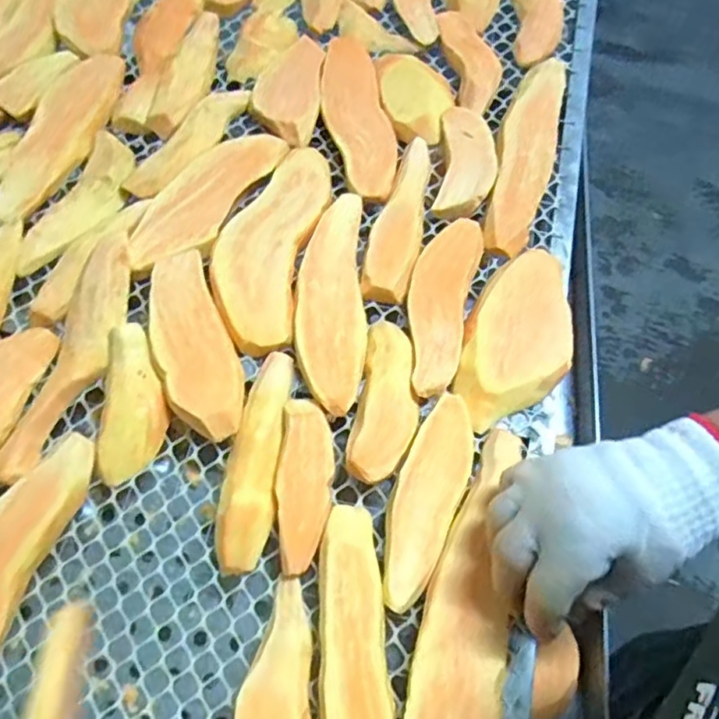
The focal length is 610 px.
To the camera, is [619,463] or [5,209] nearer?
[619,463]

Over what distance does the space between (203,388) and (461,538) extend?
22.0 cm

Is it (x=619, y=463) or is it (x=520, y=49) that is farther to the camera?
(x=520, y=49)

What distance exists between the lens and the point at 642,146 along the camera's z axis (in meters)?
1.551

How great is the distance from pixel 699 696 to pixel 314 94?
1.827ft

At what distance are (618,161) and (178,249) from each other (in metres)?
1.398

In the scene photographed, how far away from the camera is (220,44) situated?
627mm

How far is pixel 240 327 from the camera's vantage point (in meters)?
0.495

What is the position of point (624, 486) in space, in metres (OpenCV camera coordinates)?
(0.152, 0.073, 0.349)

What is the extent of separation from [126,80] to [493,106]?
0.370m

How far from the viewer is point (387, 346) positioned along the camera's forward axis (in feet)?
1.632

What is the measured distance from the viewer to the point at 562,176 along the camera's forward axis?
22.79 inches

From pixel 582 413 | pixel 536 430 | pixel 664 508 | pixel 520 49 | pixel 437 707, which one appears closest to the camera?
pixel 664 508

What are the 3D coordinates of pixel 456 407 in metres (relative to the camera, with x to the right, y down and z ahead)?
(0.074, 0.037, 0.465)

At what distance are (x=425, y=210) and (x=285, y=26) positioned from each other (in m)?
0.250

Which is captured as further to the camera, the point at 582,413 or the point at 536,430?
the point at 582,413

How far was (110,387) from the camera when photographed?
1.546 ft

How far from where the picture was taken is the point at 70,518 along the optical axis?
452 mm

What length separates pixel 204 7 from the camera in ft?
2.044

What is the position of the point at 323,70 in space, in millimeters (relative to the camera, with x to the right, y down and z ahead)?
(-36, -287, 602)

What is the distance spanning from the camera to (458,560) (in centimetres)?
41.7

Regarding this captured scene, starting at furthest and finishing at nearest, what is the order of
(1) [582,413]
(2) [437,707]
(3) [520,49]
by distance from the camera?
1. (3) [520,49]
2. (1) [582,413]
3. (2) [437,707]

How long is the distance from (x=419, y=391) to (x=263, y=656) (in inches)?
8.55
